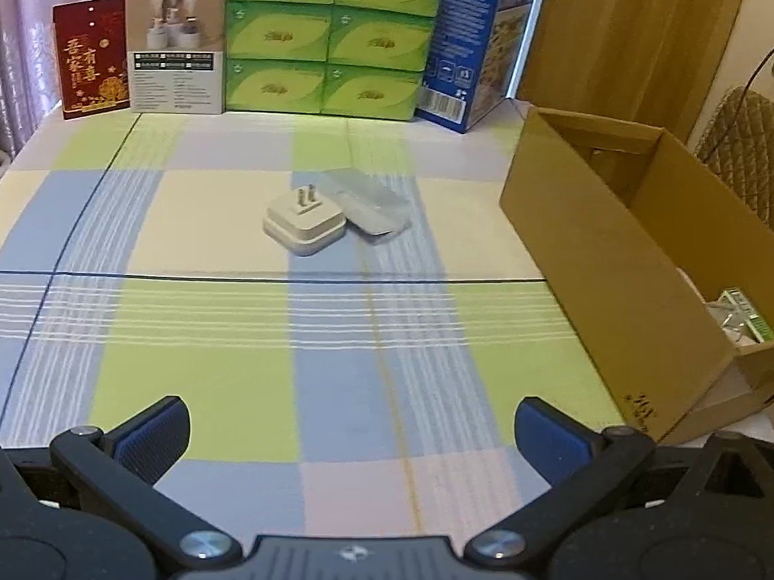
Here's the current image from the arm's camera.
Now find how far the white plug adapter at (304,220) is from the open cardboard box at (605,249).
Answer:
0.265 metres
Estimate the white plug adapter's real width, not how big it looks in the image.
Answer:
0.068 metres
Which object has the greater depth, the blue carton or the open cardboard box?
Answer:
The blue carton
